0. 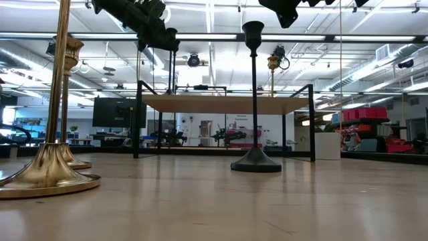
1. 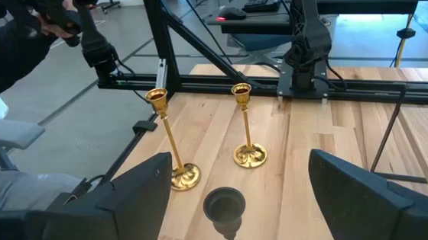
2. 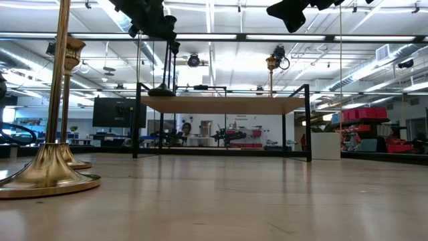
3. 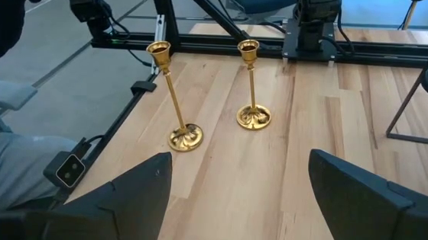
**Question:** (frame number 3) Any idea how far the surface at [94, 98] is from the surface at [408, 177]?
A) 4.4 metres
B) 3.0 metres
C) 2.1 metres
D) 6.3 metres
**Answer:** C

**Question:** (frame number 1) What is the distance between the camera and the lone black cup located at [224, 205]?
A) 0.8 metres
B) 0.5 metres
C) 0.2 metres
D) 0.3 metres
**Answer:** C

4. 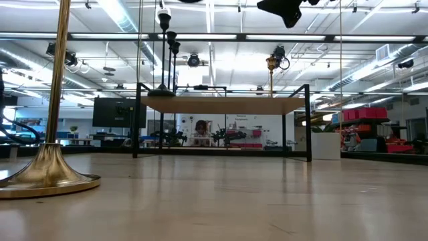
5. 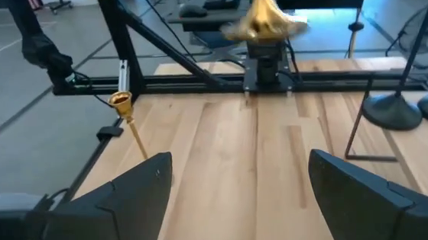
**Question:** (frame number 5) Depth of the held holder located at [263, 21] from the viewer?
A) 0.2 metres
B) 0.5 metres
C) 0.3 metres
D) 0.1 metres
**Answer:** B

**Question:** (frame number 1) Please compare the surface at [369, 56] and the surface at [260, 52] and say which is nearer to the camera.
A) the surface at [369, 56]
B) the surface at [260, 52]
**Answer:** B

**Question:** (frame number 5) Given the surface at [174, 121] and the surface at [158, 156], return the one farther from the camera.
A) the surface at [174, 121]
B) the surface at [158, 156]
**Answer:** A

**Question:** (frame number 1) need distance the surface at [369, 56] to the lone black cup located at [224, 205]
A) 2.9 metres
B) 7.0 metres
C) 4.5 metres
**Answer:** A

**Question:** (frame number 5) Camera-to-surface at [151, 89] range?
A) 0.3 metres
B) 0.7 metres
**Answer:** B

